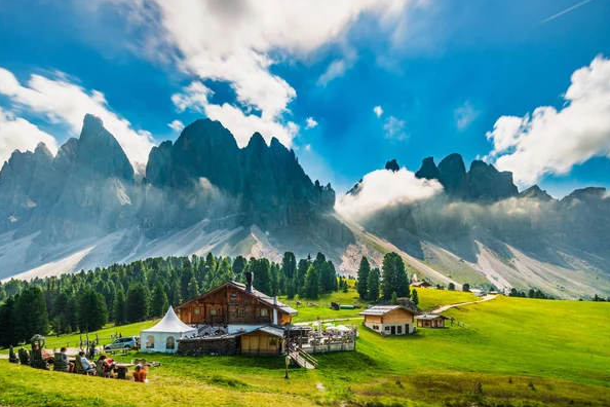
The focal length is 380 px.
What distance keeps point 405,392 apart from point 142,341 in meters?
30.2

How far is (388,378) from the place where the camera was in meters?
35.0

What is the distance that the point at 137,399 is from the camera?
1792cm

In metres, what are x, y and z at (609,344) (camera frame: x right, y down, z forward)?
(48.02, 22.42, 59.75)

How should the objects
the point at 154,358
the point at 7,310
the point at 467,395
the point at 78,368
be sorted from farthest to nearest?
1. the point at 7,310
2. the point at 154,358
3. the point at 467,395
4. the point at 78,368

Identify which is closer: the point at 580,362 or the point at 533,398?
the point at 533,398

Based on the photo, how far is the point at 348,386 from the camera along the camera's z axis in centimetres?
3109

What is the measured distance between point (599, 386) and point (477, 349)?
2030 cm

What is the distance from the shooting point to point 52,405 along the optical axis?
15.7 metres

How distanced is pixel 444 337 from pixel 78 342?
2374 inches

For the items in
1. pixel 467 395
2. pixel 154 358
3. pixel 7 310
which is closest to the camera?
pixel 467 395

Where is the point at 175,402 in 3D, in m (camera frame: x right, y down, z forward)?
(-6.30, 9.68, 18.41)

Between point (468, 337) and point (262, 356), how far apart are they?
129 feet

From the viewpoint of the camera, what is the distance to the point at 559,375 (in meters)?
39.7

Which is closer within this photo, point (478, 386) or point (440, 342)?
point (478, 386)

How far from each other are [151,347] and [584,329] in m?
76.3

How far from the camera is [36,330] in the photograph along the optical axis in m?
75.5

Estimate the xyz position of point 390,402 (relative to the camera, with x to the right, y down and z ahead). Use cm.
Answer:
(593, 1381, 2623)

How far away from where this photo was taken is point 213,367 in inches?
1392

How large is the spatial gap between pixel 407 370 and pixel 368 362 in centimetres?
432

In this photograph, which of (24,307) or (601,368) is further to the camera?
(24,307)

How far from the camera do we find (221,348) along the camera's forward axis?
4123cm

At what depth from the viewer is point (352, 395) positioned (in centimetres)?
2769
